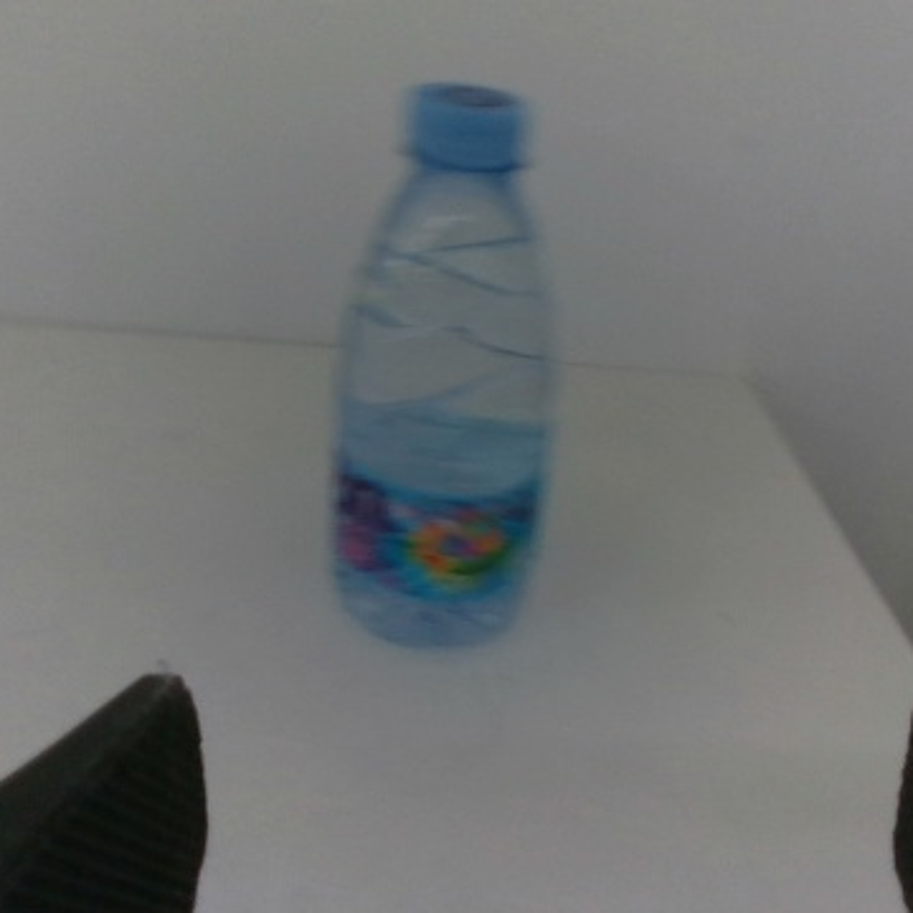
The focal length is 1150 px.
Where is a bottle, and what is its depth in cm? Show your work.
Pixel: (447, 371)
Edge pixels: (340, 356), (554, 375)
Size in pixels = √((554 − 340)² + (375 − 356)²) = 215 px
Actual size ≈ 6.3 cm
Distance from the camera = focal length × actual size ÷ size in pixels = 1150 × 6.3 ÷ 215 = 33.7 cm
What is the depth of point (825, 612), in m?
0.42
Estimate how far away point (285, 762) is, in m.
0.32
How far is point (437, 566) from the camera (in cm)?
34.2
